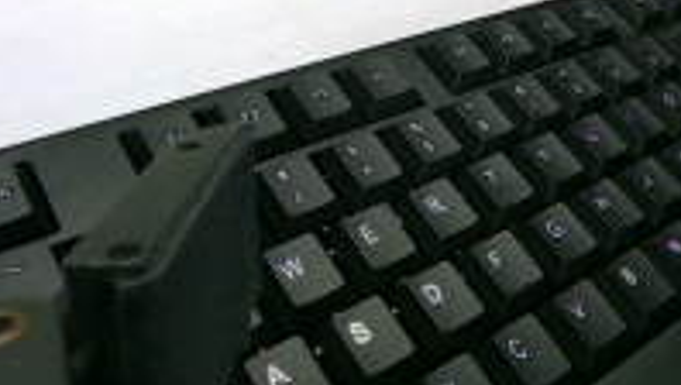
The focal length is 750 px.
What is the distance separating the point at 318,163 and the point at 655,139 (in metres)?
0.099

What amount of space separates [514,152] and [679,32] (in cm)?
9.5

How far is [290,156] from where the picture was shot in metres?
0.174

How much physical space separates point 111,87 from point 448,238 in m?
0.099

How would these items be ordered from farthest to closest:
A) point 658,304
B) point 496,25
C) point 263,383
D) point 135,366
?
point 496,25 → point 658,304 → point 263,383 → point 135,366

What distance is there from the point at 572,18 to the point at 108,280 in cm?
19.9

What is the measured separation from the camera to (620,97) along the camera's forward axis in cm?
21.5

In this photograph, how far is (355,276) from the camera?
160 millimetres

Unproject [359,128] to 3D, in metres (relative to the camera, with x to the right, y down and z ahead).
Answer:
(0.005, -0.016, 0.187)

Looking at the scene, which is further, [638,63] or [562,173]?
[638,63]

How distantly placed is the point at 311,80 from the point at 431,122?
0.032m

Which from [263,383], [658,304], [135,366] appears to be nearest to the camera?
[135,366]

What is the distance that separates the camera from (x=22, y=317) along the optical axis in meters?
0.069

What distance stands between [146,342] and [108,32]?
0.539 ft

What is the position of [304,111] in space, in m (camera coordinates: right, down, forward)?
(-0.008, -0.020, 0.180)

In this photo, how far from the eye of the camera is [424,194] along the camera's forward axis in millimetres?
173

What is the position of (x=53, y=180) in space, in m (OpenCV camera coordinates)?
(-0.058, -0.003, 0.160)

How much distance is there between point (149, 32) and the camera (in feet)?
0.715

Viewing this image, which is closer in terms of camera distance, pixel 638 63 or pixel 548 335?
pixel 548 335

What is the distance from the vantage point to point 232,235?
0.092 m

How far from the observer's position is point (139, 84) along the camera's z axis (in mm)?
205

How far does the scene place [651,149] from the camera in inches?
8.07
